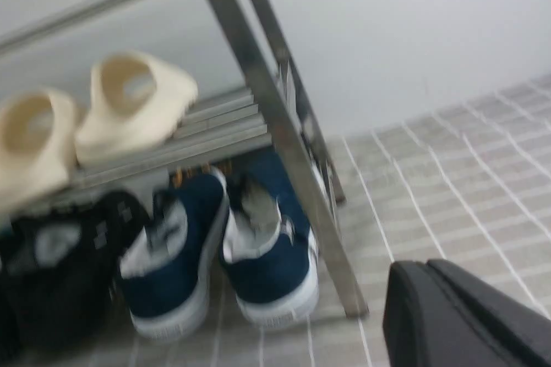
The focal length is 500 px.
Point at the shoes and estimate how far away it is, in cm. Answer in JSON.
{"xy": [175, 261], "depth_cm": 45.4}
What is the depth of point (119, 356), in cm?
54.8
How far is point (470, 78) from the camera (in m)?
0.722
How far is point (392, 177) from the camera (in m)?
0.631
